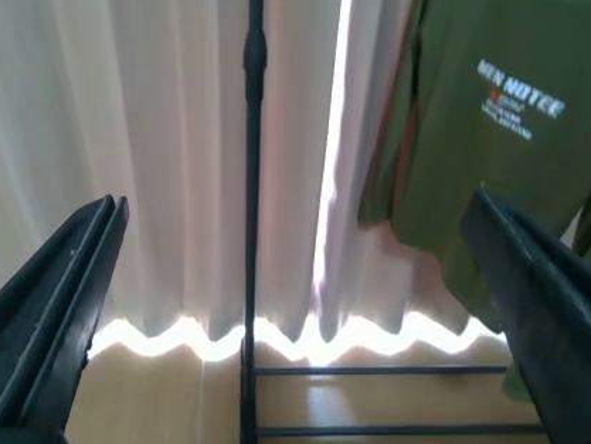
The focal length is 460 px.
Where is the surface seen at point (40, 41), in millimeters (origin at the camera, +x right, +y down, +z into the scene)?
(-426, -301, 744)

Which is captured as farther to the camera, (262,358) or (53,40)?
(262,358)

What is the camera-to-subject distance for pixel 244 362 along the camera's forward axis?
39.27 inches

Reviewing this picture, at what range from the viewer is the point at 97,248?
5.24 inches

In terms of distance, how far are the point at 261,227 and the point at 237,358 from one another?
368 millimetres

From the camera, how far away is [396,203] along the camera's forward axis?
3.022ft

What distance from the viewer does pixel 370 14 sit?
744mm

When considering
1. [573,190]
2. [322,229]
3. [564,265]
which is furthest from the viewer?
[322,229]

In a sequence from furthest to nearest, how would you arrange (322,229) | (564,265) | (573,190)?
(322,229), (573,190), (564,265)

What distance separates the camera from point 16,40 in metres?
0.728

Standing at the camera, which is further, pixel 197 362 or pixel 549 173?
pixel 197 362

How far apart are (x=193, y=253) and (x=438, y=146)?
22.42 inches

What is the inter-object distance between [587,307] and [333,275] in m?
0.962

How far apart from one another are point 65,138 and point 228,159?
31.1 centimetres

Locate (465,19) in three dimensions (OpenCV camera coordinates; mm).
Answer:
(243, -293, 692)

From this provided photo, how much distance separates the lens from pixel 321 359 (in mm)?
1189

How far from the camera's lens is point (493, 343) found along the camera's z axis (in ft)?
4.177

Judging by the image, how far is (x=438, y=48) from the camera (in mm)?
743

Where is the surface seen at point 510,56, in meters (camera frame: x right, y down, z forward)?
(0.290, -0.225, 0.654)

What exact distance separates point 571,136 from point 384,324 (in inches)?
28.08

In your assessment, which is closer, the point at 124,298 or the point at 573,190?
the point at 573,190

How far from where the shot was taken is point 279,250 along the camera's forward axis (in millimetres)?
1057

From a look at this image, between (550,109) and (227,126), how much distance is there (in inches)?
20.03
